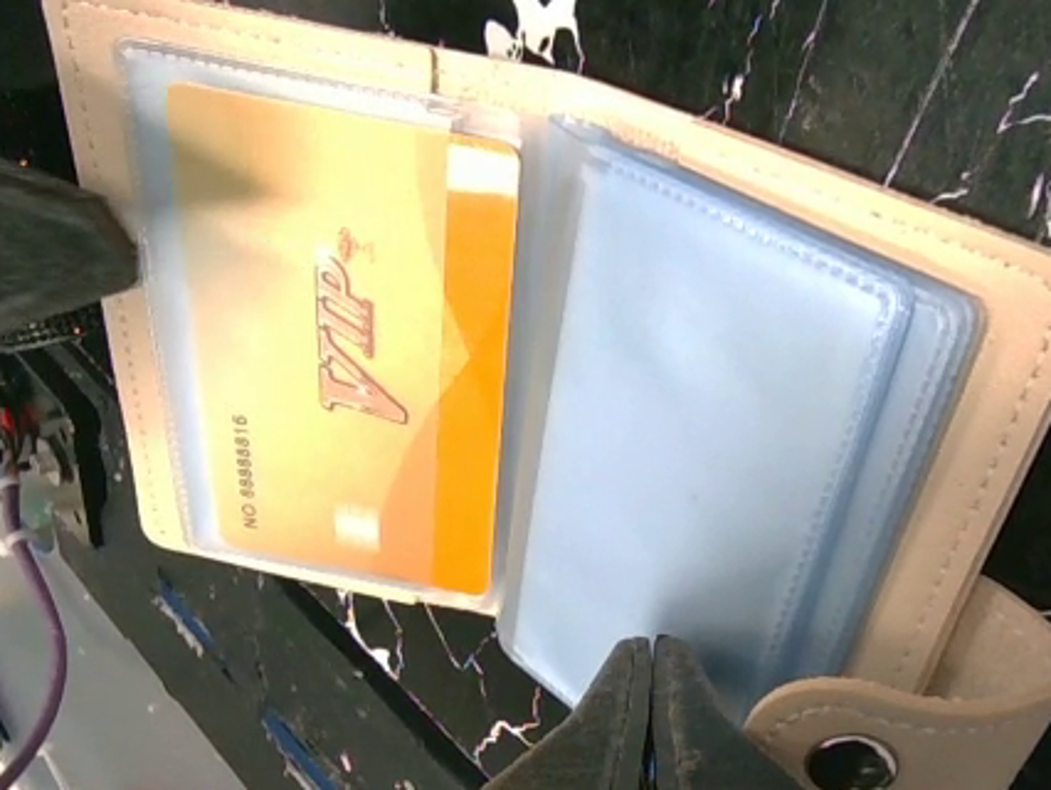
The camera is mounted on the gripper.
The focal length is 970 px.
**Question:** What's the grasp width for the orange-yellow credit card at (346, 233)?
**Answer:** 5.4 centimeters

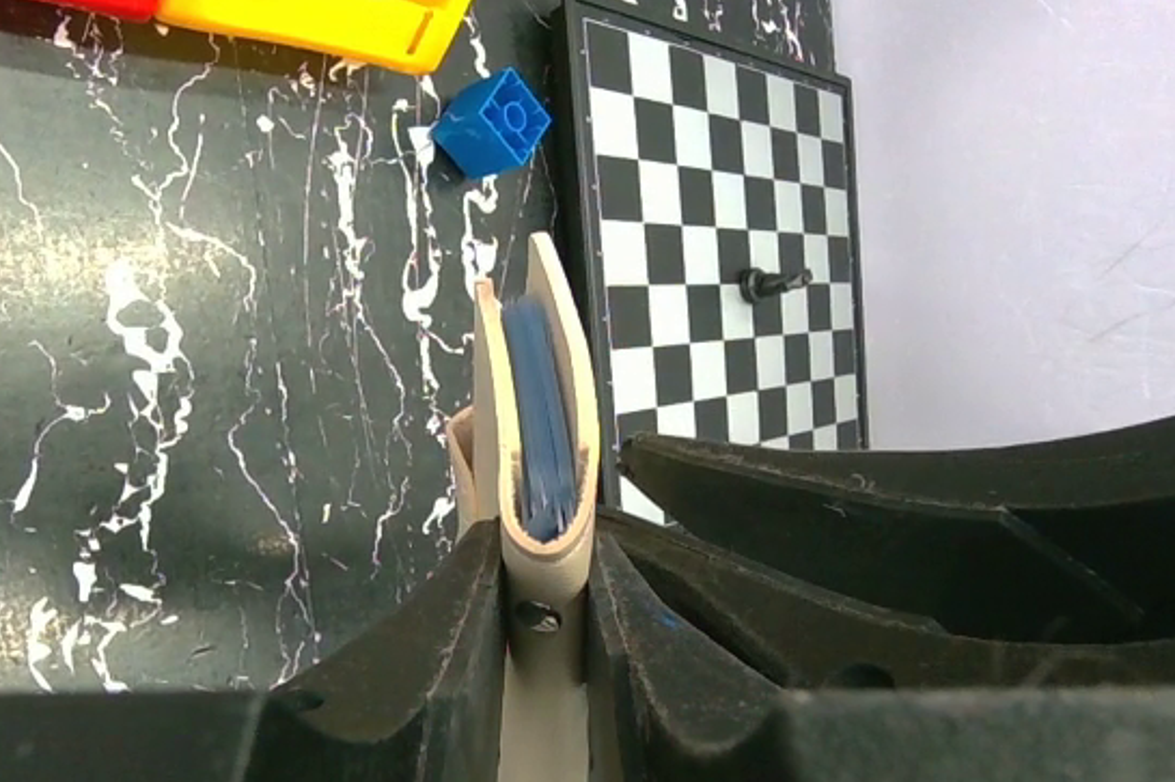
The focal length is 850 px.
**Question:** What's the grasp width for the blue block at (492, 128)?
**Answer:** 4.7 centimeters

